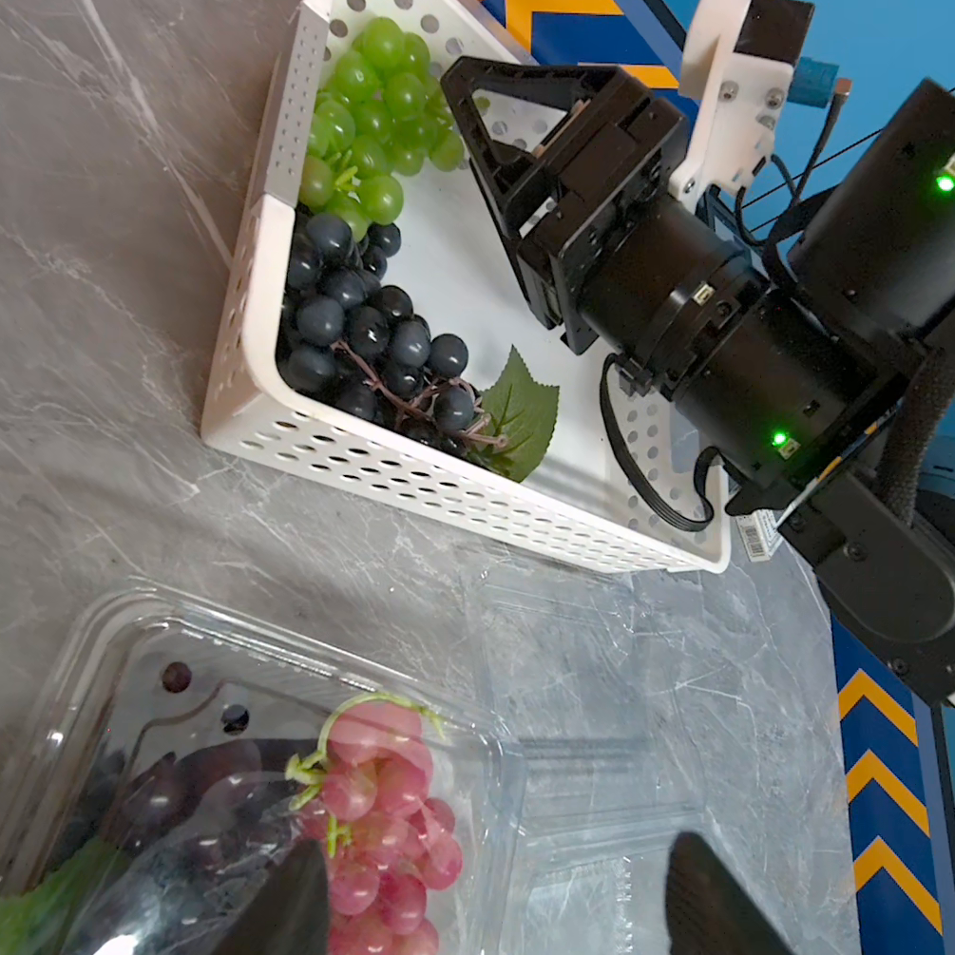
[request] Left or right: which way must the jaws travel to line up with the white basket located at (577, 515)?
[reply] Right.
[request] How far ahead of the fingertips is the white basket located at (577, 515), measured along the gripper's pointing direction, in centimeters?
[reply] Approximately 19.2 centimeters.
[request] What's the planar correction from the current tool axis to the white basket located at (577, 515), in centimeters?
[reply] Right 3.3 centimeters, down 4.4 centimeters.
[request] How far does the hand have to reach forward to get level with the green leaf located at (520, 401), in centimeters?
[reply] Approximately 25.1 centimeters.
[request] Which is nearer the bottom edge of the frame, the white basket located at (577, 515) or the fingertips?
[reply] The fingertips.
